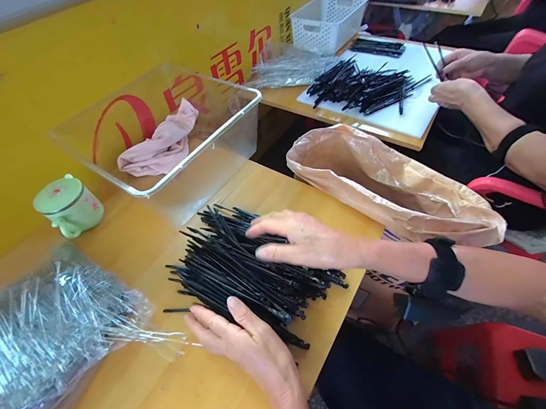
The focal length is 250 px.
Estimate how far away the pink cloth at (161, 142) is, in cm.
59.9
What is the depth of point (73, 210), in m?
0.445
